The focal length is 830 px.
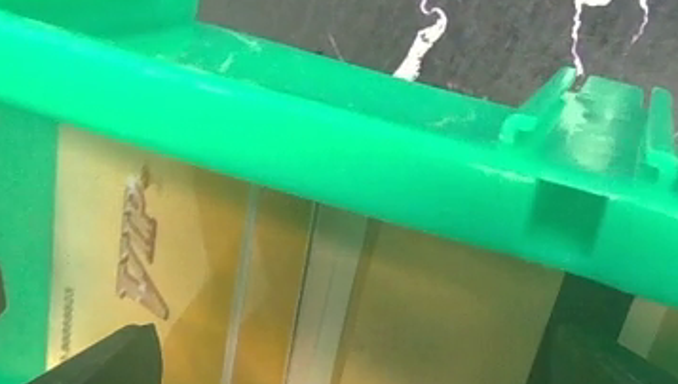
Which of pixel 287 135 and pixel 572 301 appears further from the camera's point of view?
pixel 572 301

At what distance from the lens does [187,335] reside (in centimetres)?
18.0

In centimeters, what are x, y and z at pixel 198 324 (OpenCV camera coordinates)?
(-3.0, 2.9, 17.8)

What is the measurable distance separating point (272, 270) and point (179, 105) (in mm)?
79

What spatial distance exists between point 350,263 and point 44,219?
6.6 cm

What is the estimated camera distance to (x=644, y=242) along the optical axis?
0.085 meters

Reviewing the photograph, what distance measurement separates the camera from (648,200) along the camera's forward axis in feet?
0.277

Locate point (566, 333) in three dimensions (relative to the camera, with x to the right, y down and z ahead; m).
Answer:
(0.039, 0.024, 0.139)

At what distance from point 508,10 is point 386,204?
12.3 cm

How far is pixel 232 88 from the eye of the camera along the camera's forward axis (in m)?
0.092

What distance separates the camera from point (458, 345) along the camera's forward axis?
0.526 feet

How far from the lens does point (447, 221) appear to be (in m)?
0.089

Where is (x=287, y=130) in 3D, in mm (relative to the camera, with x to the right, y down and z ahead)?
(-5, -7, 91)

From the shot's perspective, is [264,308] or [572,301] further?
[264,308]

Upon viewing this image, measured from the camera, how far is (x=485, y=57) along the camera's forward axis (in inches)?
7.83

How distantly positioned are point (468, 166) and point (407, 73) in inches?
4.75

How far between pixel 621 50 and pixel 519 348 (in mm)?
77

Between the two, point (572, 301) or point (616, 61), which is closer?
point (572, 301)

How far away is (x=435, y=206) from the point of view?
89 millimetres

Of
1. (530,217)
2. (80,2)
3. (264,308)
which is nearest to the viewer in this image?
(530,217)

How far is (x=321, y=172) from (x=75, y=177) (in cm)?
9.7

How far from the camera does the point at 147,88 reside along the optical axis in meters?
0.095

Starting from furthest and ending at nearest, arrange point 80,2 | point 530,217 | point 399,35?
1. point 399,35
2. point 80,2
3. point 530,217
